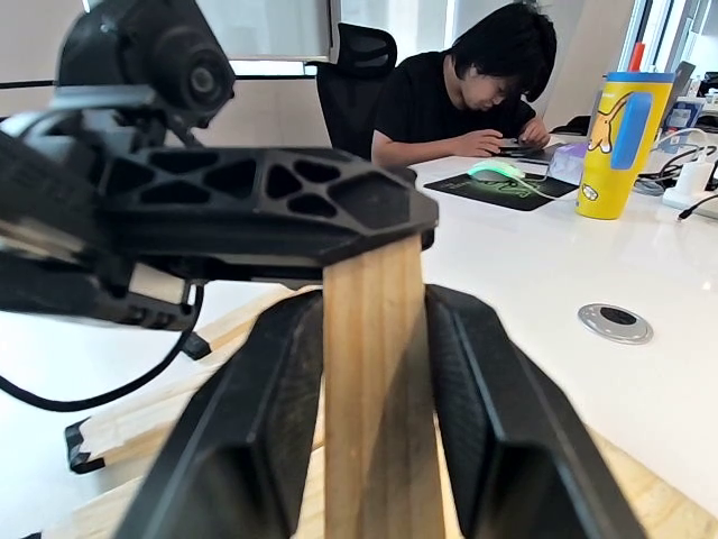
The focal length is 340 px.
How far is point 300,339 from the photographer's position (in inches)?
2.74

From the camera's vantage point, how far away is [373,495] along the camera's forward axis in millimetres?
80

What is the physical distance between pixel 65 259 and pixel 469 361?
9.0 centimetres

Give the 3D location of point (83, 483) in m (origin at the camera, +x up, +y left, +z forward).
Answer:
(-0.116, 0.164, 0.197)

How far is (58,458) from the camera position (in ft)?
0.692

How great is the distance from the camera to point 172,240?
0.265 feet

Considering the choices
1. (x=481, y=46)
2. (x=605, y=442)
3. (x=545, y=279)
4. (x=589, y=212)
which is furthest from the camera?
(x=481, y=46)

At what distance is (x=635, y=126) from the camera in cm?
46.6

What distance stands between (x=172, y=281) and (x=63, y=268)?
0.081ft

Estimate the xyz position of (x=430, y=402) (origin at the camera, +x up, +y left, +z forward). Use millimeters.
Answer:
(-29, -16, 83)

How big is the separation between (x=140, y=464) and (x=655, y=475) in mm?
284

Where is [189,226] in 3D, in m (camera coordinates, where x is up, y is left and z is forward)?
(0.014, 0.040, 0.079)

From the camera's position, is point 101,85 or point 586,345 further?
point 586,345

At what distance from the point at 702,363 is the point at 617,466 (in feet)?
0.559

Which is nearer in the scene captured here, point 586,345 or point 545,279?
point 586,345

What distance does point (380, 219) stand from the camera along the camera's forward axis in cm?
7.8

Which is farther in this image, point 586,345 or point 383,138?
point 383,138

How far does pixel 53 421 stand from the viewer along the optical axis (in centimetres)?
23.4

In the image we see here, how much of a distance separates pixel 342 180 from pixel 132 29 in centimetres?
8.7

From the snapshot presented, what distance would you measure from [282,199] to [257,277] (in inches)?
1.51

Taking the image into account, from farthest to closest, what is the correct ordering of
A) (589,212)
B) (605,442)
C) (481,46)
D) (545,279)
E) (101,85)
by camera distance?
(481,46), (589,212), (545,279), (605,442), (101,85)

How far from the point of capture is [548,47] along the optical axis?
0.868 meters

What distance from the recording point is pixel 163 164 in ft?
0.276
